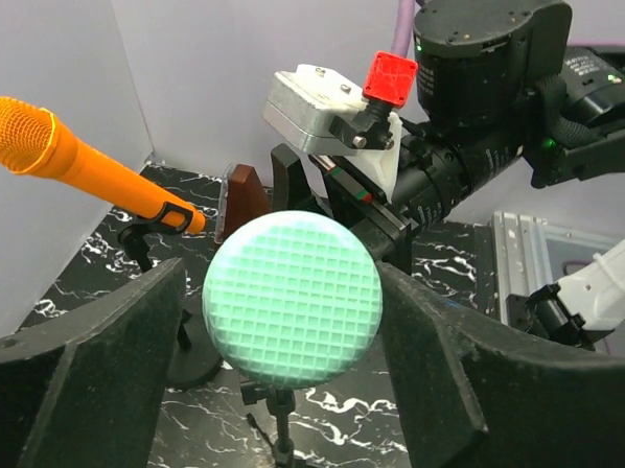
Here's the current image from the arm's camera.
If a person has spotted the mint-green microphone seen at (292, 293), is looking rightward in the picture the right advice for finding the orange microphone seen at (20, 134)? no
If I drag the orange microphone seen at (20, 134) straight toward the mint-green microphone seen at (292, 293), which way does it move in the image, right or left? right
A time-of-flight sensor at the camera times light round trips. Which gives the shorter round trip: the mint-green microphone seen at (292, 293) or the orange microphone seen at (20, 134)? the mint-green microphone
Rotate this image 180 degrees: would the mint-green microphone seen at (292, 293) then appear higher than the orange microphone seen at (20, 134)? yes
